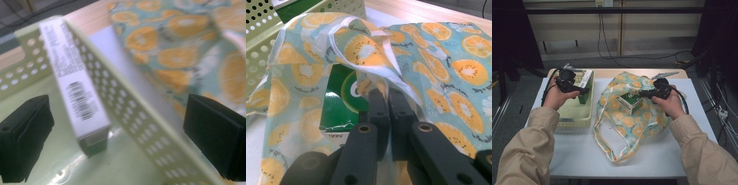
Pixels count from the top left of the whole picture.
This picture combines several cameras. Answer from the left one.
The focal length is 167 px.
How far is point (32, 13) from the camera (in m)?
1.277
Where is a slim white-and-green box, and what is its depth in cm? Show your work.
Pixel: (78, 95)
Endpoints: (60, 91), (90, 80)
Size in the image = √((90 − 60)² + (91 − 80)²) = 32 px
Physical size ≈ 2.7 cm
Distance = focal length × physical size / size in the image = 167 × 2.7 / 32 = 14.1 cm
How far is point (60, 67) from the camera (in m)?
0.157
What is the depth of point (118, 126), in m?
0.224
